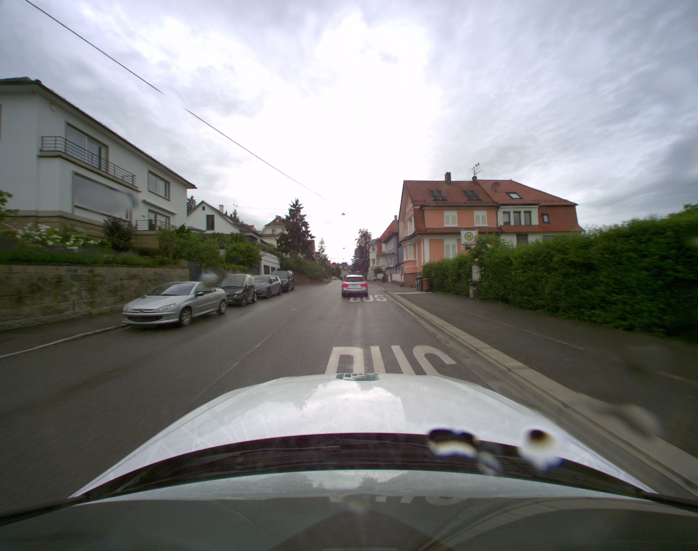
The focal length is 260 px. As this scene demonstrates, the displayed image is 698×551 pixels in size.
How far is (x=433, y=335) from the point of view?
651 cm

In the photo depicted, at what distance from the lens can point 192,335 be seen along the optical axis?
6912mm

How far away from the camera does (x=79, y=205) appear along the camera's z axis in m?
14.4

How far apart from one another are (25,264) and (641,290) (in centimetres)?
1567

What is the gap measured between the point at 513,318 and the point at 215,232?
36989 millimetres

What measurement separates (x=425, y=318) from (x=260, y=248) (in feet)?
73.8

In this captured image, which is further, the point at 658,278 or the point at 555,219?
the point at 555,219

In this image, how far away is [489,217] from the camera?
2842cm

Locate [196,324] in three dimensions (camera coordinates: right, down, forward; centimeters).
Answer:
(-500, 158, 831)

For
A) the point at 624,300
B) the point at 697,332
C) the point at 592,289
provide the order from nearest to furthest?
the point at 697,332 < the point at 624,300 < the point at 592,289

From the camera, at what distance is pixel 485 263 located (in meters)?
11.1

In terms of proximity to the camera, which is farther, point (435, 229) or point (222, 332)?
point (435, 229)

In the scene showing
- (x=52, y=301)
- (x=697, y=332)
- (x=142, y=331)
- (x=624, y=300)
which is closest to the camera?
(x=697, y=332)

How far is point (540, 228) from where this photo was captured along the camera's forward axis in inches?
1103

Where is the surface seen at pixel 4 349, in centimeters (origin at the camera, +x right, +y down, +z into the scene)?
(-739, 157, 553)

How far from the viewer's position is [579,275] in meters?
6.69

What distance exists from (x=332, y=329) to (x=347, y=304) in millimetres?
5583

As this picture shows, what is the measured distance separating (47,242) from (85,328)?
474 centimetres

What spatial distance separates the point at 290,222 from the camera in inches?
1813

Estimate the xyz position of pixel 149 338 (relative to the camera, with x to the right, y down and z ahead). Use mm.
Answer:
(-5296, 1637, 6748)

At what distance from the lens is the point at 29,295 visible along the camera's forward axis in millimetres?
7691

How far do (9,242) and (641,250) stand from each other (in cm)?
1757

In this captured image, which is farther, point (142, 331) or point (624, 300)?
point (142, 331)
